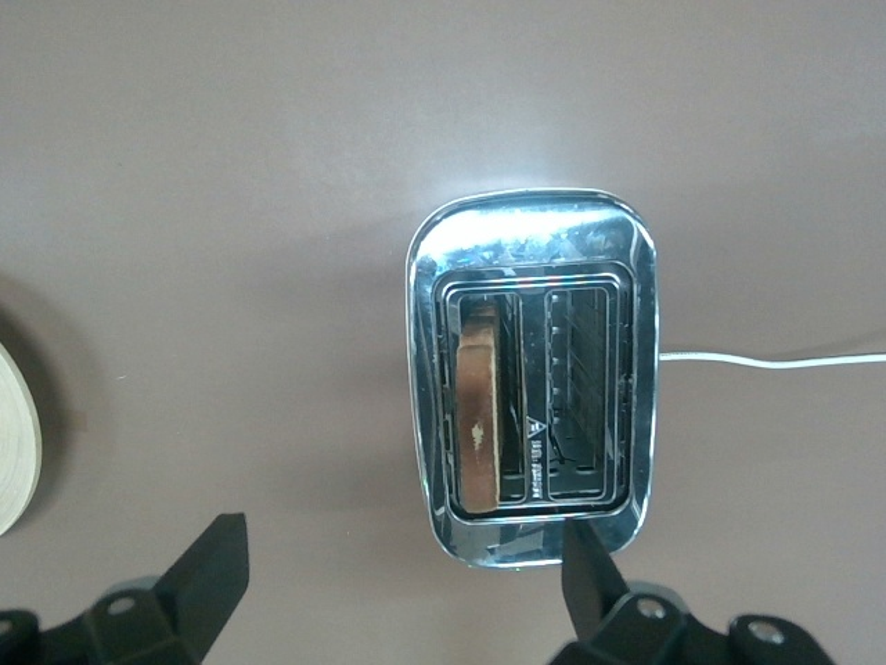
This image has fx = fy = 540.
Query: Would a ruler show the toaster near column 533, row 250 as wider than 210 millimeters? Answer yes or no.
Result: no
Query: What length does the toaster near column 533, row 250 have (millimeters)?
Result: Estimated 246 millimeters.
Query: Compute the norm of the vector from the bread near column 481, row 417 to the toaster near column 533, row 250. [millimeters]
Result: About 102 millimeters apart.
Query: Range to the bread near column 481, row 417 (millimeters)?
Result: Its depth is about 289 millimeters.
